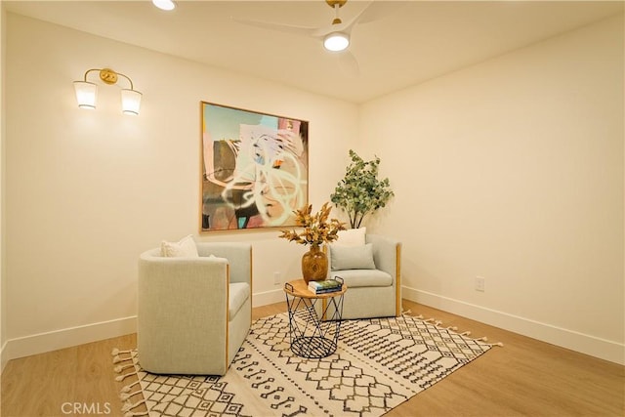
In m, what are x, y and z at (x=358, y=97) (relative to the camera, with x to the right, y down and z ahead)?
(0.63, -1.51, 4.39)

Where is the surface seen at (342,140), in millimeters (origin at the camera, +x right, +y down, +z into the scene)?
(414, -950, 4508)

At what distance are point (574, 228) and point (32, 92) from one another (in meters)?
4.47

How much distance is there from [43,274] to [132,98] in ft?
5.26

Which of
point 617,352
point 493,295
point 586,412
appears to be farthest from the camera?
point 493,295

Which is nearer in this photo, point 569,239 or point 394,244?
point 569,239

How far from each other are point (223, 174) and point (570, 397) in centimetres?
330

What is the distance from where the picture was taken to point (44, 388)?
2066 millimetres

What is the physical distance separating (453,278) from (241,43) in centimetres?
318

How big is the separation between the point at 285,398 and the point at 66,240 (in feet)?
7.16

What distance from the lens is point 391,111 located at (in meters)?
4.23

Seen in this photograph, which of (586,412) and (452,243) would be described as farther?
(452,243)

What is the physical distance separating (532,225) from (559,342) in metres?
1.00

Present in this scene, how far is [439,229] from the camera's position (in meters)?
3.66

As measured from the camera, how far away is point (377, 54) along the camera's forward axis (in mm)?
3119

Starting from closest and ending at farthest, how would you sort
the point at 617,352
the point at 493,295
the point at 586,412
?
the point at 586,412 → the point at 617,352 → the point at 493,295

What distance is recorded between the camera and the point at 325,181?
14.2 ft

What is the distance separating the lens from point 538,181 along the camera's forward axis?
2.87 meters

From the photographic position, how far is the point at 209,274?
7.16 feet

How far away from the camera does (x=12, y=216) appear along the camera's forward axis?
248cm

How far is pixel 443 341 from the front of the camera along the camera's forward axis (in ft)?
9.13

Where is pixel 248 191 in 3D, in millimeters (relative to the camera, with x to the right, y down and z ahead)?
(-712, -185, 3611)

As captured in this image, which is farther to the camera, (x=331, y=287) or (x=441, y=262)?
(x=441, y=262)
